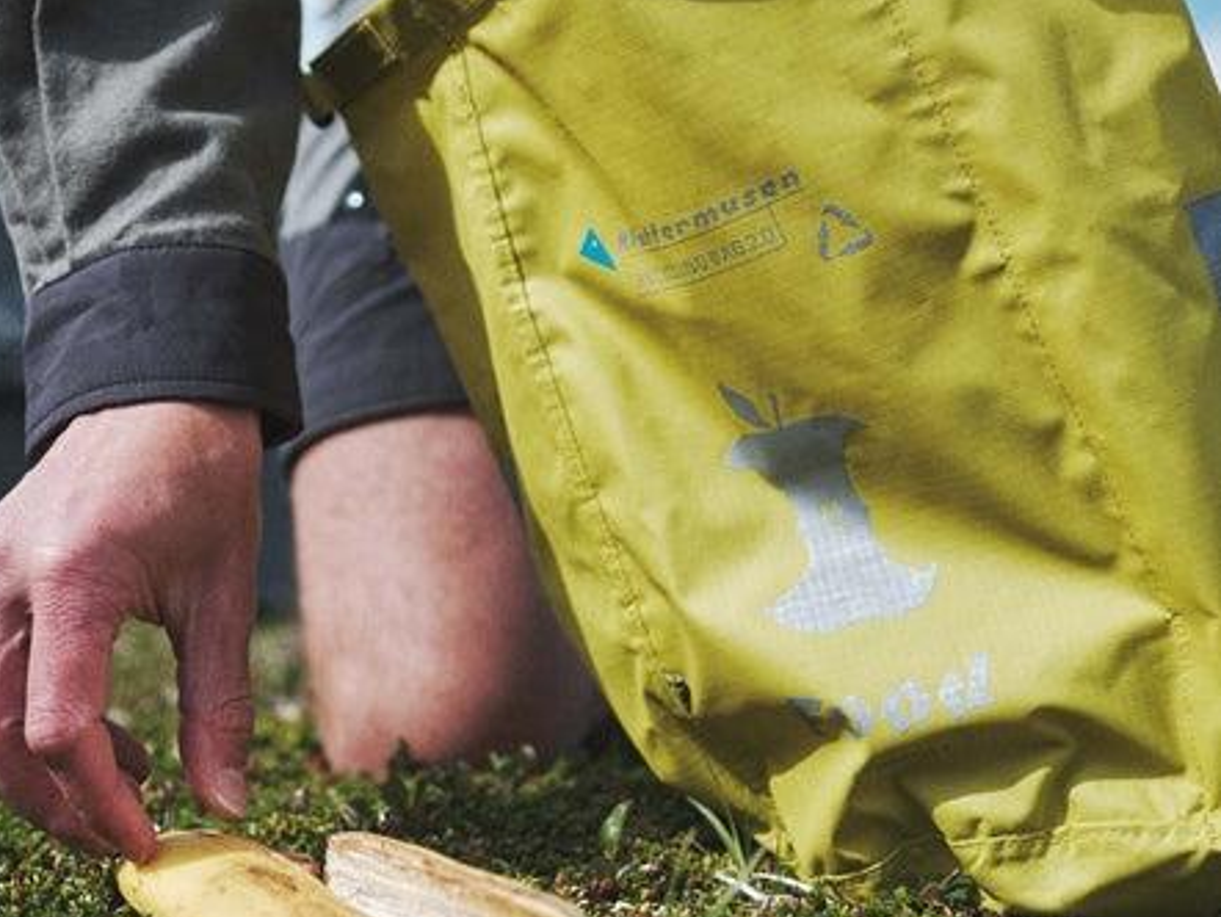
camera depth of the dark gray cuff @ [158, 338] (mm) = 964
